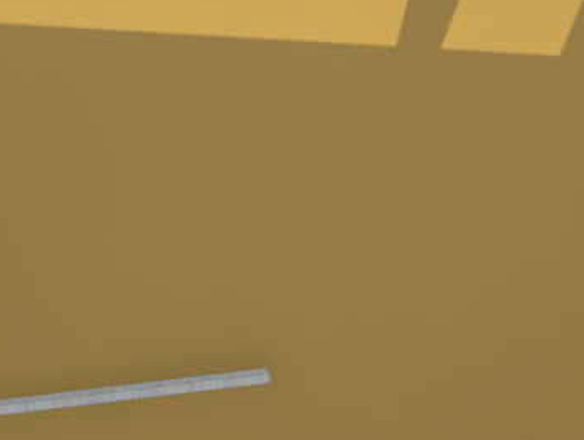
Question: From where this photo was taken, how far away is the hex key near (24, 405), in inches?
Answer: The depth is 6.8 in.

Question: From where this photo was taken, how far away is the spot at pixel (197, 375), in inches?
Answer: The depth is 6.8 in.

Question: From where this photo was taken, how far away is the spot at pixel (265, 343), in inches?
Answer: The depth is 6.7 in.

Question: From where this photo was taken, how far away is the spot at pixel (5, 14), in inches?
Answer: The depth is 6.2 in.

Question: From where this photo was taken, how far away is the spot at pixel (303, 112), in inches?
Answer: The depth is 6.3 in.

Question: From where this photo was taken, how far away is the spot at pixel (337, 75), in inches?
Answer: The depth is 6.3 in.

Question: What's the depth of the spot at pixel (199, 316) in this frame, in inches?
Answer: 6.7 in from the camera.

